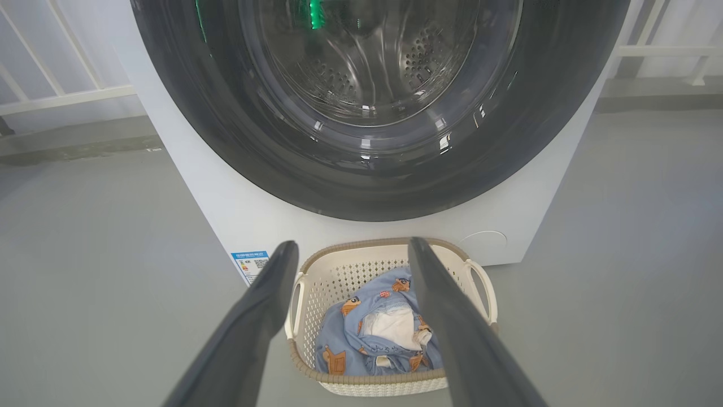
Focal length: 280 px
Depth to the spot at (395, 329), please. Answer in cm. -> 42 centimeters
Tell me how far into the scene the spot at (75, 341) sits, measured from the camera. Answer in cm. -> 52 centimeters
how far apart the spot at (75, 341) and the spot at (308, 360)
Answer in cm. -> 51 centimeters
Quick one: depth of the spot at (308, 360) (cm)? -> 38 centimeters
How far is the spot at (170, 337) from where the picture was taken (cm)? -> 52 centimeters
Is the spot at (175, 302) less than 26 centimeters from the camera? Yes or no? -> No
